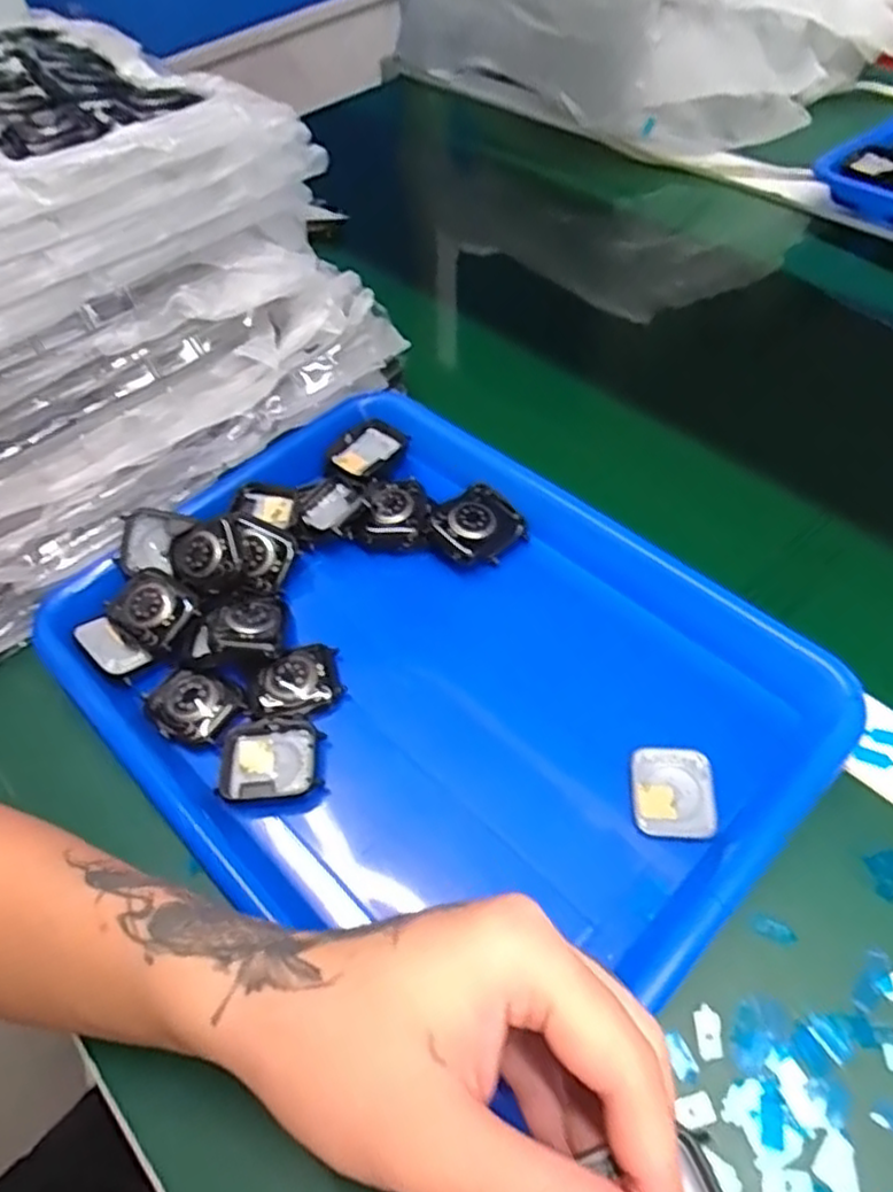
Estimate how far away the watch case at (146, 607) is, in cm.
38.5
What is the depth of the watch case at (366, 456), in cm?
45.0
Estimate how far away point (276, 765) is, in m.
0.340
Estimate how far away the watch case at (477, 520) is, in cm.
41.0
